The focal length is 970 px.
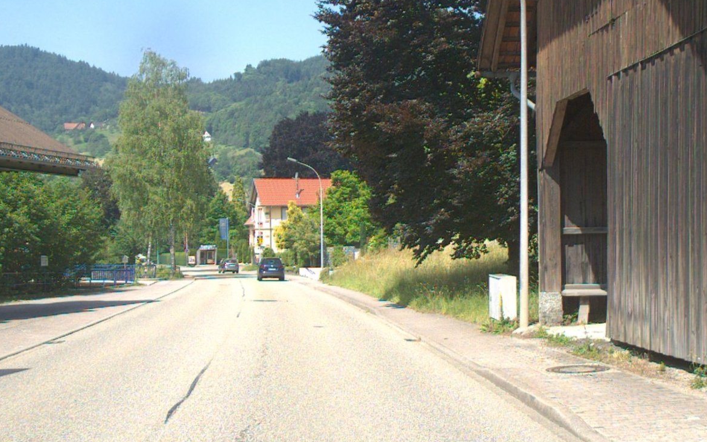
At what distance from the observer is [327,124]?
25.2m

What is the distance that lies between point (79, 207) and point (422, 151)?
3169cm

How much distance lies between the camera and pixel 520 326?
17477 mm

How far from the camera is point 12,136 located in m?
30.7

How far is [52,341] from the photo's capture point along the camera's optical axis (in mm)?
18635

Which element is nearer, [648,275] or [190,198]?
[648,275]

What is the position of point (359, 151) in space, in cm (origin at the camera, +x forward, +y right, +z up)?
(2681, 16, 181)

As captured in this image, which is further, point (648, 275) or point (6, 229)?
point (6, 229)

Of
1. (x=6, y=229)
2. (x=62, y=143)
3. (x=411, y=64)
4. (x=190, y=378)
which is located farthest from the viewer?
(x=6, y=229)

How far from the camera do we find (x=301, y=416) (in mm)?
9173

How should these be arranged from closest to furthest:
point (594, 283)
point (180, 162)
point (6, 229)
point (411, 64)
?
point (594, 283) → point (411, 64) → point (6, 229) → point (180, 162)

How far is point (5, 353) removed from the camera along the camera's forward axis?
1600cm

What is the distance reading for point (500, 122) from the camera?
22249mm

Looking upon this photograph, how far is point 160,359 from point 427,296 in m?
12.2

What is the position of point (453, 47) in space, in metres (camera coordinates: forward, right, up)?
(24.52, 2.49, 4.11)

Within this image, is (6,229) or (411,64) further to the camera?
(6,229)

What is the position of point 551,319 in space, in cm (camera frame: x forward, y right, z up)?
(1727, 350, -167)

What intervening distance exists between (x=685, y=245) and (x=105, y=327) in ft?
48.0

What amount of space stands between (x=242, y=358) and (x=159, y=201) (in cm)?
6262

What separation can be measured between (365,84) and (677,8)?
13.7 metres

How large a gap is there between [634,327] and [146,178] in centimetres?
6750

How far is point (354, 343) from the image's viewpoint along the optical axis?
55.8 ft

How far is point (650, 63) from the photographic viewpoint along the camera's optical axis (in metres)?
12.2
